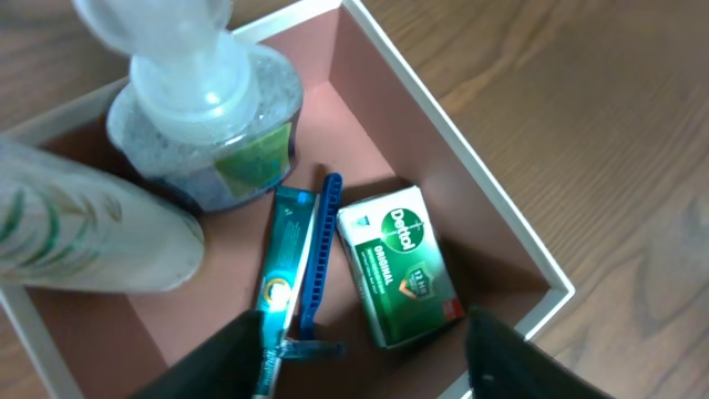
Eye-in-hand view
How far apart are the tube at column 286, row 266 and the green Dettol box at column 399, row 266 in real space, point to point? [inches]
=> Around 2.7 in.
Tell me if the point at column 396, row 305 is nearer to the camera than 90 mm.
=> No.
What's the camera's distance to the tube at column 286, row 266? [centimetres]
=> Around 21.6 cm.
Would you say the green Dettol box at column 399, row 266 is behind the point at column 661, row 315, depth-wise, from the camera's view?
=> No.
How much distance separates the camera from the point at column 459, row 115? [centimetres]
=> Around 28.3 cm.
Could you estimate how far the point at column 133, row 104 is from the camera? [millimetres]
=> Around 134 mm.
